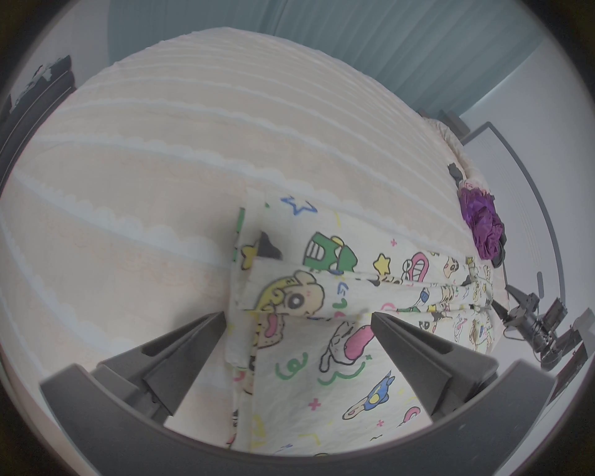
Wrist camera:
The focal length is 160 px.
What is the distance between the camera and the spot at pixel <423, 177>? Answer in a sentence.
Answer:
It's 27.1 cm away.
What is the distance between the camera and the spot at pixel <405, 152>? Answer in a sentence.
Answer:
It's 28.2 cm away.
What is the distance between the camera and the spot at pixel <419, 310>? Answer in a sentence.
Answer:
It's 12.7 cm away.
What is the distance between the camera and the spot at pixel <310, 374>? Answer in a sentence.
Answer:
It's 8.5 cm away.
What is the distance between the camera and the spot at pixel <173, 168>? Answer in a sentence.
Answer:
It's 10.3 cm away.
